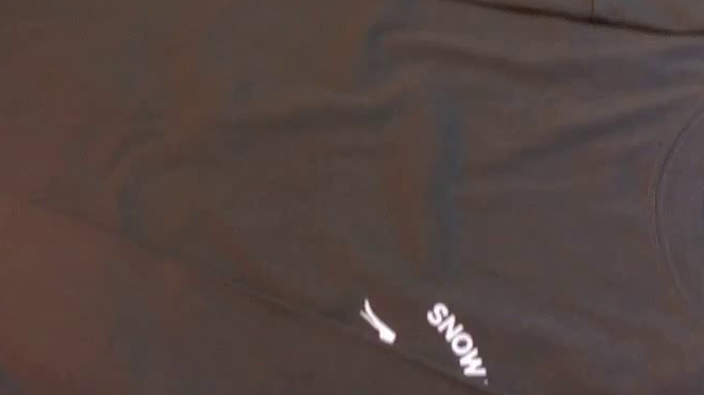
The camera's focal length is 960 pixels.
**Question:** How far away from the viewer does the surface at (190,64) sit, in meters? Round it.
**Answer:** 0.48

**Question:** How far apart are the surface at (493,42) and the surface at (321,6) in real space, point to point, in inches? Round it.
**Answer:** 4

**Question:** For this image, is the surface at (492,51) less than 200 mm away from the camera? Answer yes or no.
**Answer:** No.

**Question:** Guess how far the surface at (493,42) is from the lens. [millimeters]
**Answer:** 472

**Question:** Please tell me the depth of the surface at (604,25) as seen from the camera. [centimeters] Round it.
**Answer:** 48

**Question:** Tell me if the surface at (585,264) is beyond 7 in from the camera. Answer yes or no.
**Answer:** Yes.

